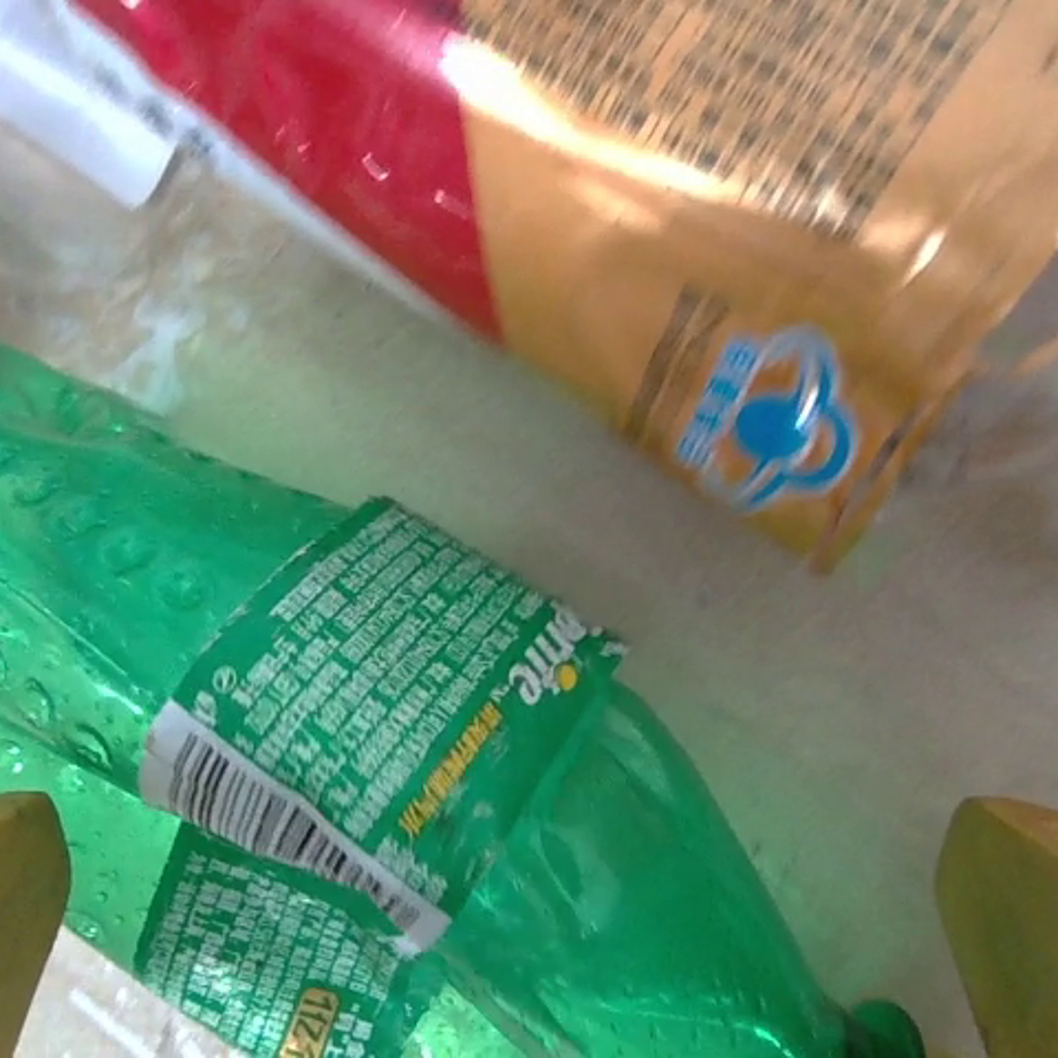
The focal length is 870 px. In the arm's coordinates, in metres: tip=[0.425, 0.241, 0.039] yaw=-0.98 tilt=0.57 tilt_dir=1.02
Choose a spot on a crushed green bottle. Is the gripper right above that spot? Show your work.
Crushed green bottle: at (347, 730)
Where the gripper would land: (501, 836)
Gap right in the image ~ -0.007 m
Gap up in the image ~ 0.015 m
Image right, in the arm's axes = (cos(yaw), sin(yaw)) = (cos(-0.98), sin(-0.98)) = (0.557, -0.830)
Image up, in the arm's axes = (-sin(yaw), cos(yaw)) = (0.830, 0.557)
Move = gap right * image right + gap up * image up = -0.007 * (0.557, -0.830) + 0.015 * (0.830, 0.557) = (0.009, 0.014) m
Goal = tip + move = (0.425, 0.241) + (0.009, 0.014) = (0.434, 0.255) m
Distance to move = sqrt(0.009**2 + 0.014**2) = 0.017 m
Lined up (within 0.02 m)? 0.017 < 0.02, so yes
